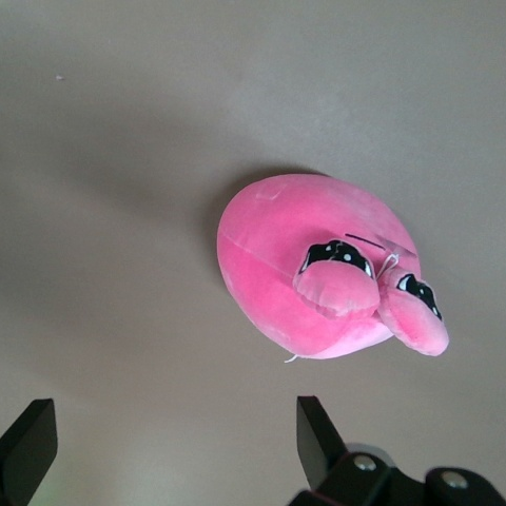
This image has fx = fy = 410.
From the fingertips, the distance to the toy at pixel [319, 260] comes to 5.5 in.
